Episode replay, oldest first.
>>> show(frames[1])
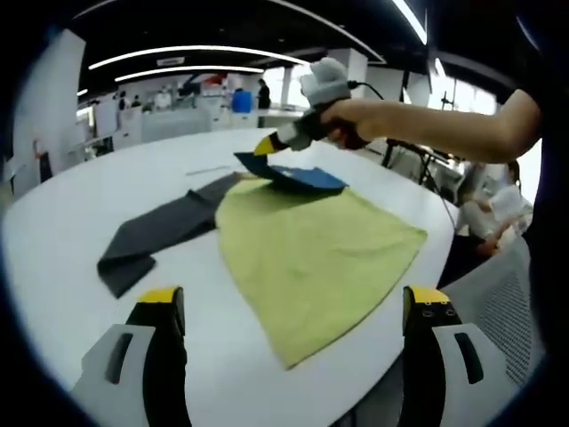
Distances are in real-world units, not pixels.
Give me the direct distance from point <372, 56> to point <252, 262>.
Straight line: 5.538 m.

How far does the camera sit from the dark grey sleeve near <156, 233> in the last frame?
I'd estimate 0.249 m.

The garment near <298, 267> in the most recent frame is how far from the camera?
0.242 m or so.

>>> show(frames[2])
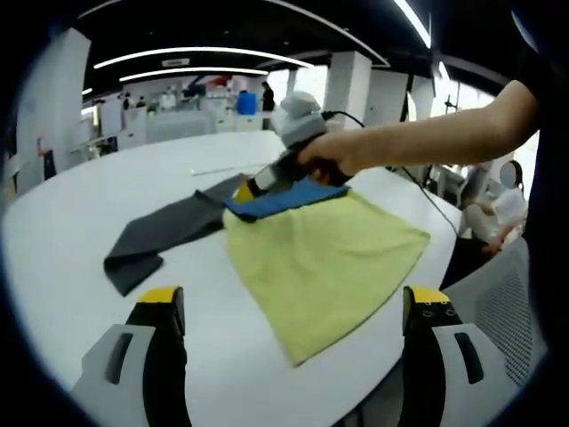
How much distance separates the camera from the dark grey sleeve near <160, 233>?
Somewhere near 0.255 m.

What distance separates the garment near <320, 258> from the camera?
Maybe 0.265 m.

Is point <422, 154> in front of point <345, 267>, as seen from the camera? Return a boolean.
true

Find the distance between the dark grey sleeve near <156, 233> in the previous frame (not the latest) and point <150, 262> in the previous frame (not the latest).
roughly 0.063 m

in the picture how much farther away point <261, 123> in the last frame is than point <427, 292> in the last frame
2.344 m farther.

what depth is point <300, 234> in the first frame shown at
It's about 0.301 m away.

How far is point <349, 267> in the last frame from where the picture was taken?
The camera is 0.255 m from point <349, 267> in the last frame.

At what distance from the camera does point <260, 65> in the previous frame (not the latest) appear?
The camera is 5.321 m from point <260, 65> in the previous frame (not the latest).

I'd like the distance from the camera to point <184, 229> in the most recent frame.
Point <184, 229> in the most recent frame sits about 0.276 m away.

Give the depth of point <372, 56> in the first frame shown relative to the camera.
Its depth is about 3.378 m.

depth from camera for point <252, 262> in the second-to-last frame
Point <252, 262> in the second-to-last frame sits about 0.239 m away.

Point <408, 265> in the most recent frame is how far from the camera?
The depth is 0.265 m.

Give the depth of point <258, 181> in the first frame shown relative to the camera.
It's roughly 0.441 m from the lens.

